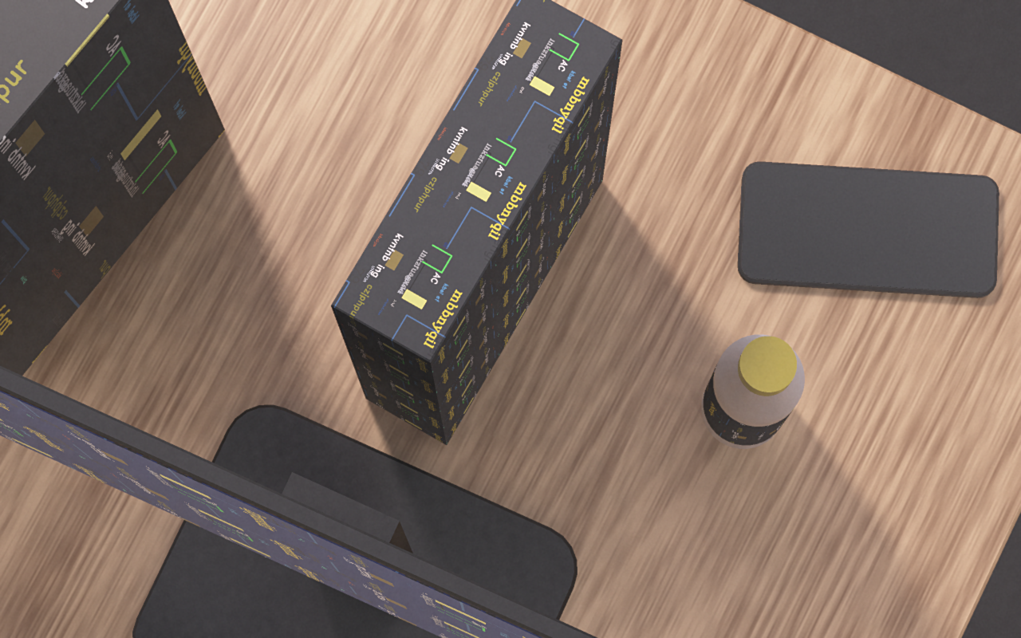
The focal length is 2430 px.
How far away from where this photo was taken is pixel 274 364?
4.669ft

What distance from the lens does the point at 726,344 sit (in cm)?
142.5

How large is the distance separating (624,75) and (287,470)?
1.018 ft

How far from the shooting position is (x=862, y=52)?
90.37 inches

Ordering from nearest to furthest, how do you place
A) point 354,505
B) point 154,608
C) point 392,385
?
1. point 354,505
2. point 392,385
3. point 154,608

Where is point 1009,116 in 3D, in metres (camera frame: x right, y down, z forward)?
(0.468, -0.191, 2.283)

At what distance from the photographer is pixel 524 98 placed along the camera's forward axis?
3.830ft

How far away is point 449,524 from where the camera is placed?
4.576ft

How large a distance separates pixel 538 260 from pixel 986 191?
284mm

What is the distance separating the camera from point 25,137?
45.89 inches

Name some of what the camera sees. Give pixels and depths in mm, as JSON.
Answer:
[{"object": "phone", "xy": [869, 230], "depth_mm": 1430}, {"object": "bottle", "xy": [752, 391], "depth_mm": 1281}]

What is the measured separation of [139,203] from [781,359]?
38.6cm

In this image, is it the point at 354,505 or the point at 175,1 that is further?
the point at 175,1

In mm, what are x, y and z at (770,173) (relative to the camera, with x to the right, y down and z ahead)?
(153, -86, 1436)

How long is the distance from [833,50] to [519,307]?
10.05 inches

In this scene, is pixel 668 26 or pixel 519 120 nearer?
pixel 519 120

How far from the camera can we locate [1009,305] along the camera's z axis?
1429 mm

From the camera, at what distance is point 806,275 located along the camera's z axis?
1424mm
